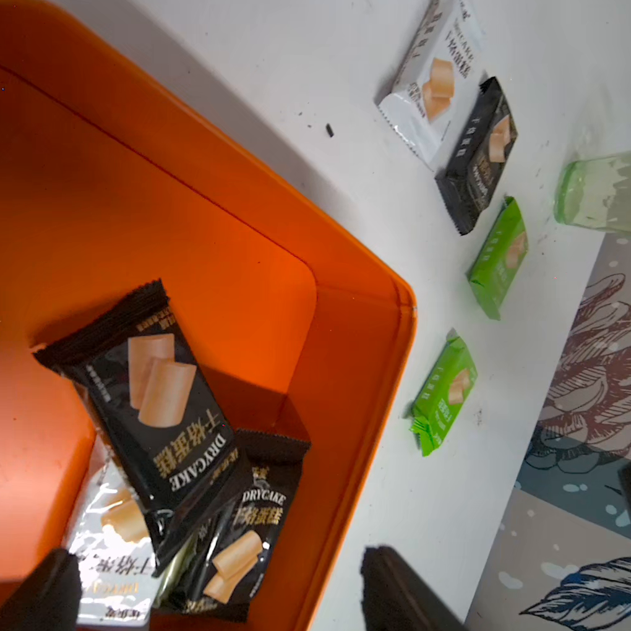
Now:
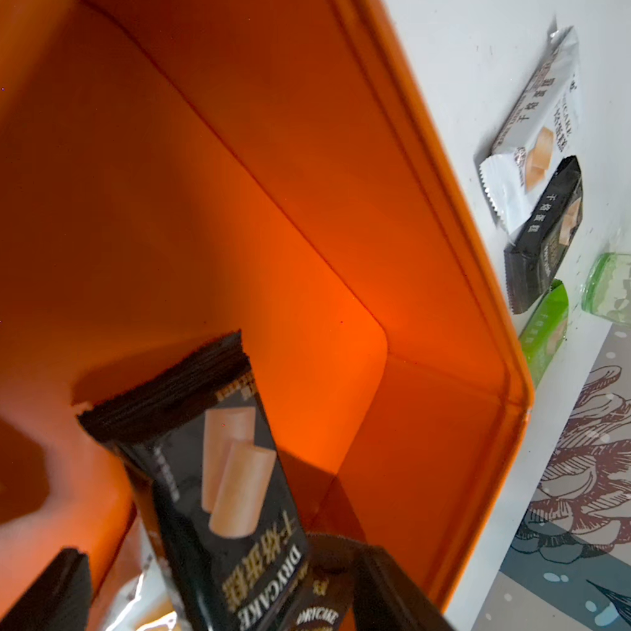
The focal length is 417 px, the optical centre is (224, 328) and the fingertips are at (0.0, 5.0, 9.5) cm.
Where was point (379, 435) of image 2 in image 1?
[313, 354]
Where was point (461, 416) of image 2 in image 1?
[371, 324]
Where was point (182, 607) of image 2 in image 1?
[126, 477]
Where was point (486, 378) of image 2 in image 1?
[382, 289]
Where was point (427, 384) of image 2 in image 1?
[344, 303]
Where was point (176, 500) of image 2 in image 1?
[108, 400]
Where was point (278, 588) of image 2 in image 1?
[205, 463]
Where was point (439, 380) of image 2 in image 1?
[351, 298]
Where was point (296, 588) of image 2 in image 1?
[229, 468]
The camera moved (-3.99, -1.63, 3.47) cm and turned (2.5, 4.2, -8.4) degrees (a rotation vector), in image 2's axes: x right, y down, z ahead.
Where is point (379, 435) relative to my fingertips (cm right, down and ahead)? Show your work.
In image 1: (313, 354)
Lens distortion: small
With the camera's turn undone = (313, 354) rotated by (-2.5, -4.2, 8.4) degrees = (276, 382)
Disparity in x = 276 - 379 = -103 px
Pixels from centre = 276 - 224 = 52 px
Depth = (focal length · move right - pixels from centre · move ahead) / disparity = (417 · (-3.99) - 52 · 3.47) / (-103) = (-1663.83 - 180.44) / (-103) = -1844.27 / (-103) = 17.9 cm
Right of the camera ≈ 6.7 cm
Down from the camera ≈ 4.3 cm
Offset = (right, down, depth) - fingertips = (6.7, 4.3, 17.9) - (0.0, 5.0, 9.5) = (6.7, -0.7, 8.4) cm
Between the fingers? no
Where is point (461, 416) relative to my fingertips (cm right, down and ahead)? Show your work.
In image 1: (371, 324)
Lens distortion: small
With the camera's turn undone = (371, 324) rotated by (-2.5, -4.2, 8.4) degrees = (335, 361)
Disparity in x = 335 - 461 = -126 px
Pixels from centre = 335 - 224 = 111 px
Depth = (focal length · move right - pixels from centre · move ahead) / disparity = (417 · (-3.99) - 111 · 3.47) / (-126) = (-1663.83 - 385.17) / (-126) = -2049 / (-126) = 16.3 cm
Right of the camera ≈ 9.3 cm
Down from the camera ≈ 3.2 cm
Offset = (right, down, depth) - fingertips = (9.3, 3.2, 16.3) - (0.0, 5.0, 9.5) = (9.3, -1.8, 6.8) cm
Between the fingers? no
